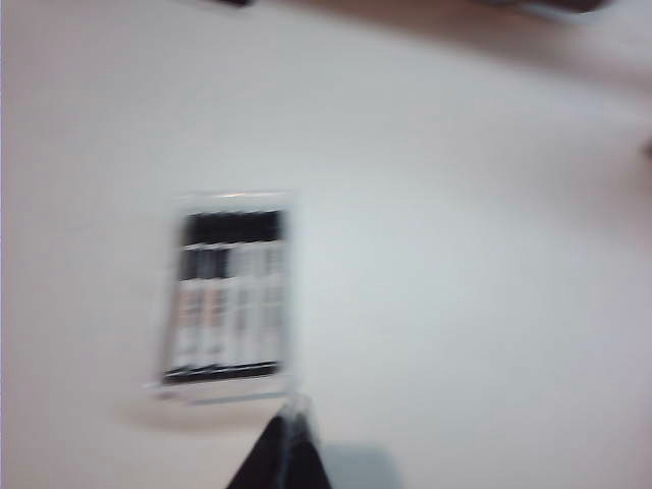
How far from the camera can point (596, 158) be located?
0.502m

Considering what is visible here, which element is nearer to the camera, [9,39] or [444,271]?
[444,271]

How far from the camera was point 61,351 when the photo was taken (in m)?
0.352

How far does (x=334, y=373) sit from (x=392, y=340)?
5.5cm

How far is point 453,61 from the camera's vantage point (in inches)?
22.17

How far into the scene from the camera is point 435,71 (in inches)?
21.69

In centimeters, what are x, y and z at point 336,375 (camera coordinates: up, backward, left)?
(-10.3, -36.1, -0.4)

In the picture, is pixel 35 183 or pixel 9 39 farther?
pixel 9 39

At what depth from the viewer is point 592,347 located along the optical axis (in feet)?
1.286

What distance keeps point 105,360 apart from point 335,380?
175 mm

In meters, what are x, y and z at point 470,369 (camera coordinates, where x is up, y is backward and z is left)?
(-0.101, -0.373, -0.111)

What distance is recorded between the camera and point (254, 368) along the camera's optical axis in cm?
34.0

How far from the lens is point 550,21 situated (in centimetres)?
61.9

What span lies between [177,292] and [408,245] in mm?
207

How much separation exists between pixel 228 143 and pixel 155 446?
285 mm

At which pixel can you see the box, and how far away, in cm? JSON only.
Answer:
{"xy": [233, 390], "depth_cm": 34.8}

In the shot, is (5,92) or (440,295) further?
(5,92)

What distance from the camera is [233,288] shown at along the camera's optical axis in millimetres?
372
